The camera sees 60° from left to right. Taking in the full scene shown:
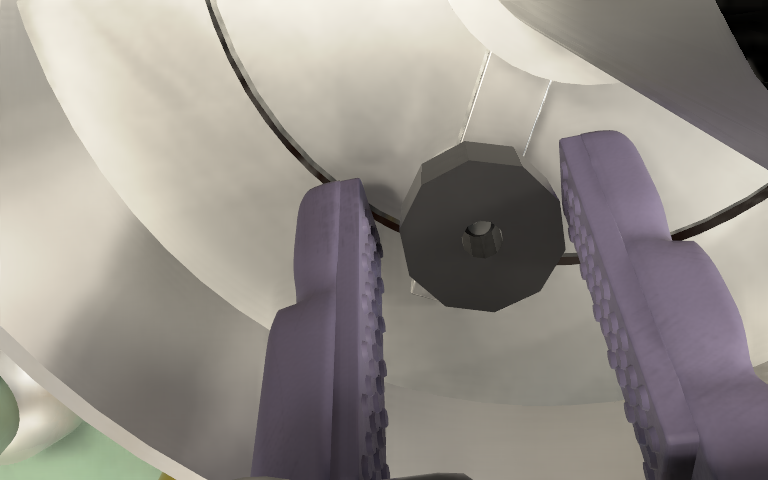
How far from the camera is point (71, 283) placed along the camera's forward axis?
0.391 ft

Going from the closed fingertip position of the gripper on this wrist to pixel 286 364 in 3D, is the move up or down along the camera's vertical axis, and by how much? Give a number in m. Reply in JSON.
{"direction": "down", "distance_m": 0.022}

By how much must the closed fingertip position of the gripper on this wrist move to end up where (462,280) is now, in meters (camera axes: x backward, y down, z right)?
(0.009, 0.012, 0.015)

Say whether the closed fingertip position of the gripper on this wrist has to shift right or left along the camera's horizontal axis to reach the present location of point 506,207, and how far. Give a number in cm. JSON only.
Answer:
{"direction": "right", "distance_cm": 2.1}

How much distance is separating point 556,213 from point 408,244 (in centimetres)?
2.4

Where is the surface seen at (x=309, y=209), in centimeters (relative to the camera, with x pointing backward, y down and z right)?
(-11.0, -0.5, -1.2)

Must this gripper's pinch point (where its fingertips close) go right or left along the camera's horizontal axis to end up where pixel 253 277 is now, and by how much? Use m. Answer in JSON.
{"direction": "left", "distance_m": 0.026}

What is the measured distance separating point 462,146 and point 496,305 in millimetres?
27

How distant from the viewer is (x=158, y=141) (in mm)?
128

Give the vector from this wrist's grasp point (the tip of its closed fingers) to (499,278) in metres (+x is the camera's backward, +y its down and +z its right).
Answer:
(0.009, 0.012, 0.021)

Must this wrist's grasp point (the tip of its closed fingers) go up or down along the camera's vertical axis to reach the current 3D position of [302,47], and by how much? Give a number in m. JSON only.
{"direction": "up", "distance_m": 0.029}

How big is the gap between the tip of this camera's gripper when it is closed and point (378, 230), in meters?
0.014

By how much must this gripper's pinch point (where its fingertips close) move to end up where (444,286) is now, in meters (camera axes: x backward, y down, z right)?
(0.008, 0.013, 0.012)

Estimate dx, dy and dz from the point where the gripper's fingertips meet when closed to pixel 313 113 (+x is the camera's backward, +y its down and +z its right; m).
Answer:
(-0.005, -0.018, -0.012)

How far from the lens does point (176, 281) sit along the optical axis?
135 millimetres

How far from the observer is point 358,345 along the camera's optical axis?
0.290 ft

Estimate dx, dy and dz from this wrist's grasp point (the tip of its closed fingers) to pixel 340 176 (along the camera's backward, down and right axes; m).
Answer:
(-0.009, -0.007, -0.007)

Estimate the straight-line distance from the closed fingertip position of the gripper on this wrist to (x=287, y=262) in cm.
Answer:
2.7

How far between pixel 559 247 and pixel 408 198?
0.086ft

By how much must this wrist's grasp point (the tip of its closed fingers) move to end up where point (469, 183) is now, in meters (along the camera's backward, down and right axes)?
(0.015, -0.003, 0.015)
